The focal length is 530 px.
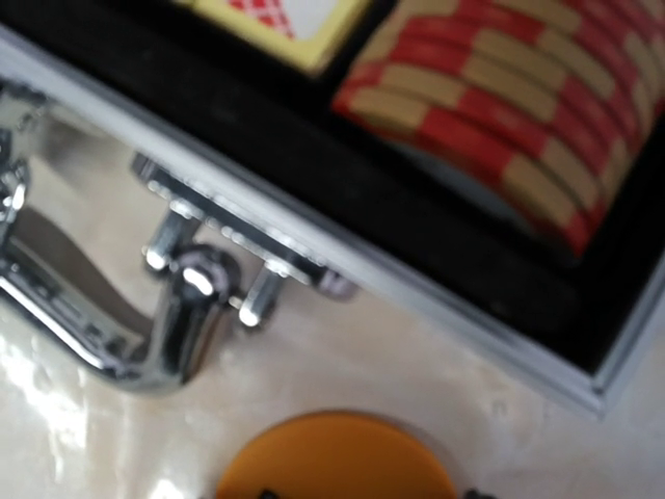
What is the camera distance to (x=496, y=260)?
0.060 meters

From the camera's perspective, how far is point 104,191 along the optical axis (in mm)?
97

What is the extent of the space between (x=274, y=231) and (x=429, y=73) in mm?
26

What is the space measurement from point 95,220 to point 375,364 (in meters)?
0.060

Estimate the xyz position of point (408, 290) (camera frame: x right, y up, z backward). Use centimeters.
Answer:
(1.0, -0.5, -6.4)

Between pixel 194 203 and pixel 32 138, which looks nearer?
pixel 194 203

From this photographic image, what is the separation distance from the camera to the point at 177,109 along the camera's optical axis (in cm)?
6.3

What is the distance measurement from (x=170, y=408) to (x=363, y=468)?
38 millimetres

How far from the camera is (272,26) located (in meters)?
0.073

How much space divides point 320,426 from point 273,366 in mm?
14

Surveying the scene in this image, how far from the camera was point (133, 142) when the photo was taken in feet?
0.218

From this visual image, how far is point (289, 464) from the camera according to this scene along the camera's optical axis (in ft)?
0.305

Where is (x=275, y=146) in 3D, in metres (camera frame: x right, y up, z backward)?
(-0.006, 0.012, -0.061)

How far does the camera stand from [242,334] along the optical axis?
0.097 metres

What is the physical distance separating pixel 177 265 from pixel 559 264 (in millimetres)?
51

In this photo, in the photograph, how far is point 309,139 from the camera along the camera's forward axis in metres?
0.059

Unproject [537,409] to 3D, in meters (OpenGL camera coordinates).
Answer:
(0.040, -0.031, -0.096)

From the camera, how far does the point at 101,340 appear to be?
88 mm

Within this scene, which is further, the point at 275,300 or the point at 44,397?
the point at 44,397

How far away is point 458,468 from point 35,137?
10.6cm
